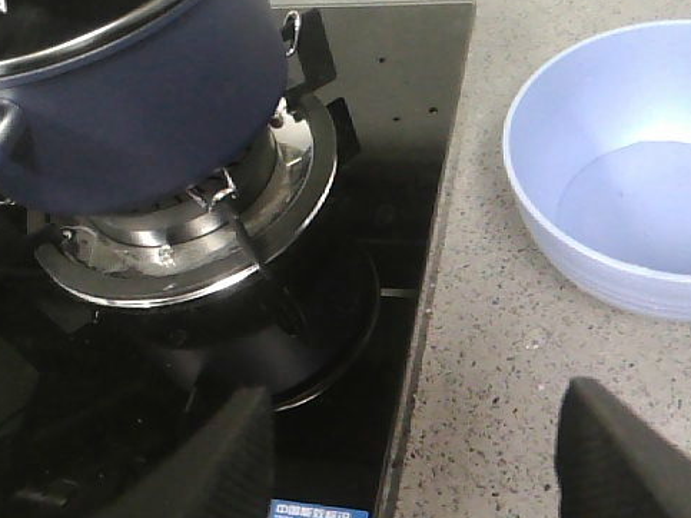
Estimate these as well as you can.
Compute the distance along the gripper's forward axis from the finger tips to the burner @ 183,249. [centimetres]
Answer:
25 cm
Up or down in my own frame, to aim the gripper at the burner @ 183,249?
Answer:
down
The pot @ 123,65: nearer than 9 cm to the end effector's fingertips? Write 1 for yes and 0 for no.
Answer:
0
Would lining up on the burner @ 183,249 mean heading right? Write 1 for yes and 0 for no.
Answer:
0
